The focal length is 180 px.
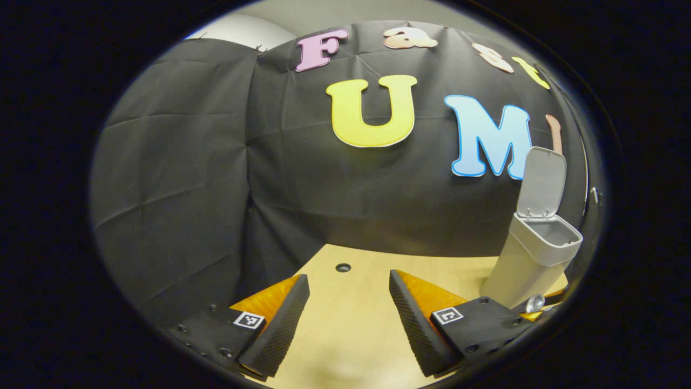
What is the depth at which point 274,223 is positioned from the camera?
0.835 m

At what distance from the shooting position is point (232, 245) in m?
0.719

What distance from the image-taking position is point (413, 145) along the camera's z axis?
536 millimetres

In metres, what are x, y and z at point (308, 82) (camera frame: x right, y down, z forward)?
(-0.172, -0.618, 0.613)

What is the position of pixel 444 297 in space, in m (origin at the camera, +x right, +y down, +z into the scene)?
(0.064, 0.072, 0.081)

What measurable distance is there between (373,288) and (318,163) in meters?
0.552

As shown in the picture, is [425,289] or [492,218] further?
[492,218]

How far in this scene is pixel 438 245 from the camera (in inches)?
22.54

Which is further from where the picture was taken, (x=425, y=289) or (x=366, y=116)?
(x=366, y=116)

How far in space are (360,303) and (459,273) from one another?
382 millimetres

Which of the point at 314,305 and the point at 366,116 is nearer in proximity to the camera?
the point at 314,305

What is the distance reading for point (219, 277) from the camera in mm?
605

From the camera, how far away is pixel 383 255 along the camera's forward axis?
2.137 ft

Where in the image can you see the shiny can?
[534, 303]

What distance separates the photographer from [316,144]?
2.158 ft

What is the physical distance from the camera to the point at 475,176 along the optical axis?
18.36 inches

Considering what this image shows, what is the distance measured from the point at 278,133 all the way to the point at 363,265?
742mm

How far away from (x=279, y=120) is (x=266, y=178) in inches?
12.91

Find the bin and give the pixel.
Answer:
(532, 254)
